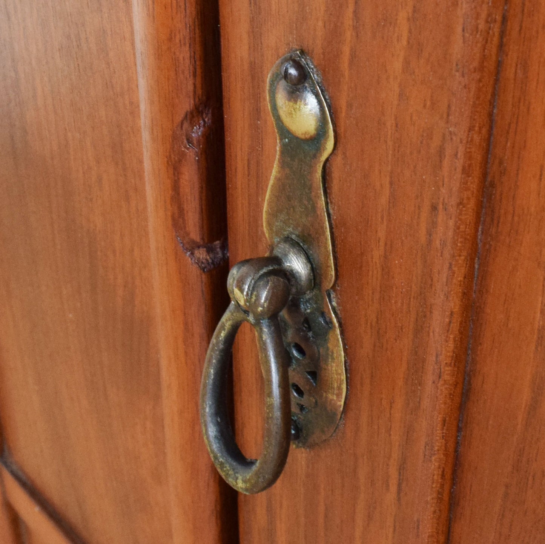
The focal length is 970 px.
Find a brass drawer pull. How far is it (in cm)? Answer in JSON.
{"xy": [285, 296], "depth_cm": 20.6}
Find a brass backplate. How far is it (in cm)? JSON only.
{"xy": [315, 238], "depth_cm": 21.0}
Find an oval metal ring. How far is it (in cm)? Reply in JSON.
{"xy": [274, 403], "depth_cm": 21.0}
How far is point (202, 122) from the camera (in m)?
0.23
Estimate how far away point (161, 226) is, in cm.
24.1
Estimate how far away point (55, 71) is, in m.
0.26
